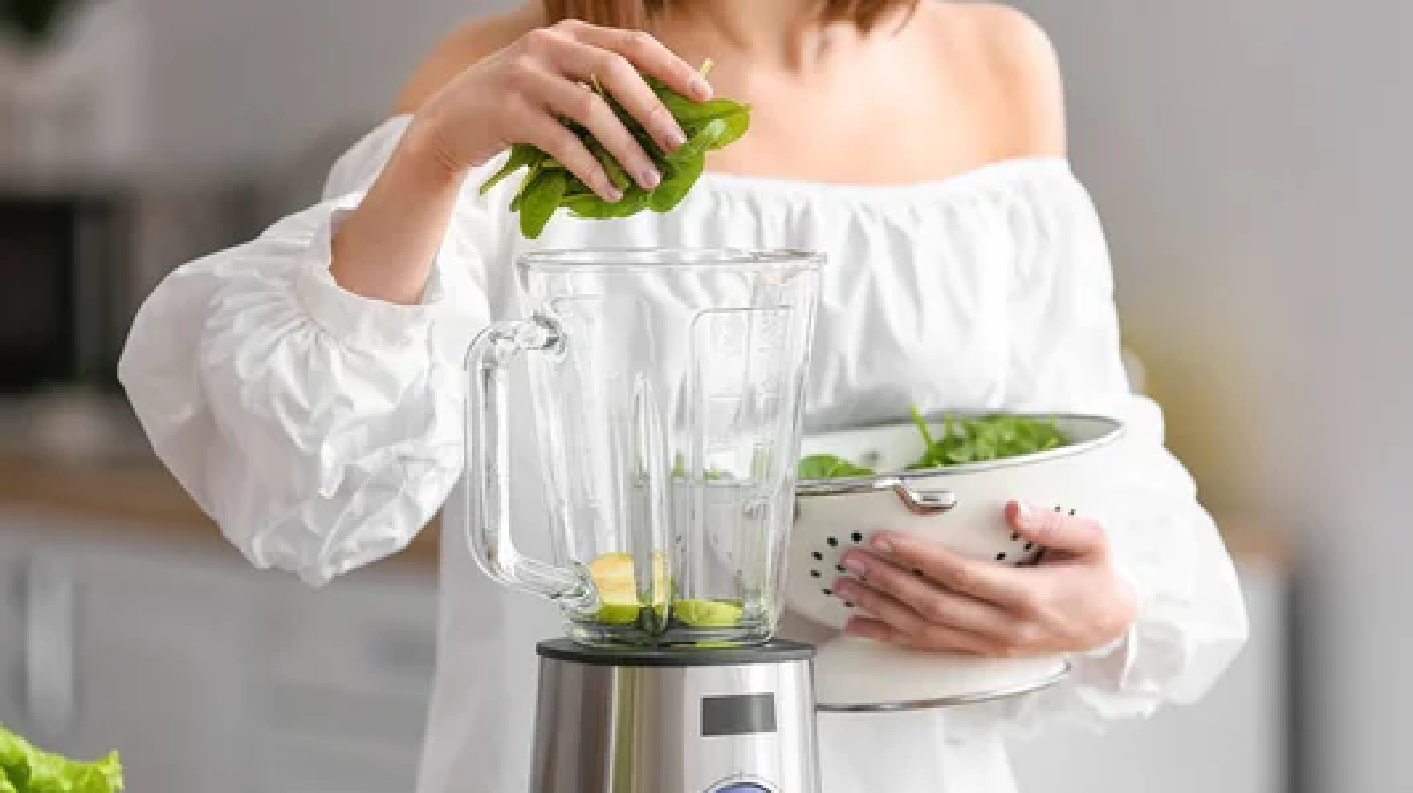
**What's the camera depth reading for the glass blender jar in feet? A rough figure will do.**
7

**From the camera, how far is the white colander in feet? A rough figure will do.**
7

**In this picture, how far from the camera is the blender at (658, 640) in feet? A rough figure will do.**
6

